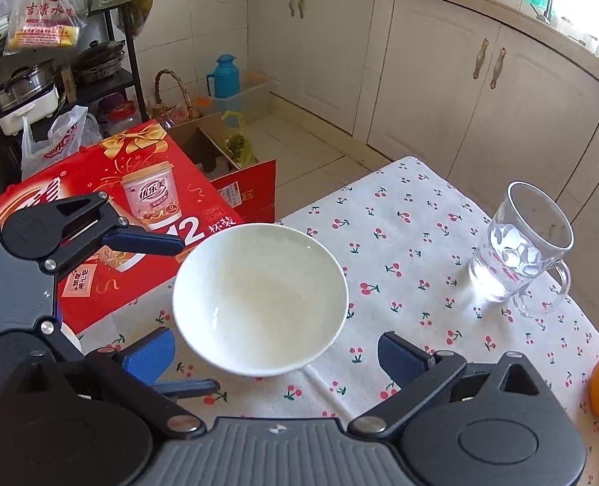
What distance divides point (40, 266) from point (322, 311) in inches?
6.92

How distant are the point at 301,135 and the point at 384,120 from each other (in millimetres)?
458

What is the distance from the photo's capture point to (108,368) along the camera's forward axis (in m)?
0.071

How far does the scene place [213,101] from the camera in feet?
4.135

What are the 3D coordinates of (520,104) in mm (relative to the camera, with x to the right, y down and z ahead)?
(647, -408, 686)

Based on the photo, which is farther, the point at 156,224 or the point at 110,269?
the point at 156,224

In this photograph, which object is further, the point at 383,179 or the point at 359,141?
the point at 359,141

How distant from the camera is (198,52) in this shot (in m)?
1.307

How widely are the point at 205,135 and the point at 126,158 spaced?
0.484 metres

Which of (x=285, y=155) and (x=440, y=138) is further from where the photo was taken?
(x=285, y=155)

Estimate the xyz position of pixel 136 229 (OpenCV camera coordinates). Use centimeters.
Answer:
(-10.8, -1.0, 19.0)

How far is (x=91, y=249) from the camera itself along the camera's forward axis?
159 millimetres

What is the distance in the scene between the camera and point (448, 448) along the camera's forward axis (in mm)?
42

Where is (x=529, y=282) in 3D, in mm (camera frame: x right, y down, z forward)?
(211, 32, 231)

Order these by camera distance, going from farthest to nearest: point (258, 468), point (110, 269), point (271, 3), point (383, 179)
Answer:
point (271, 3), point (383, 179), point (110, 269), point (258, 468)

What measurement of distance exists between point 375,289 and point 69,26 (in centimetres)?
106.5

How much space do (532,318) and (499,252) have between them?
0.096 m

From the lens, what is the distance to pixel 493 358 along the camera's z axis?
22.6 centimetres

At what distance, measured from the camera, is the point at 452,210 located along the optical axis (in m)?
0.340

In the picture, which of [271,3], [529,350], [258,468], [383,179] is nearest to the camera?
[258,468]

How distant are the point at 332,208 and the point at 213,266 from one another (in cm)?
15.1

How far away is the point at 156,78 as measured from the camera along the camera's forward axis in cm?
118.0

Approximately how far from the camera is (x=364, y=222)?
12.33 inches
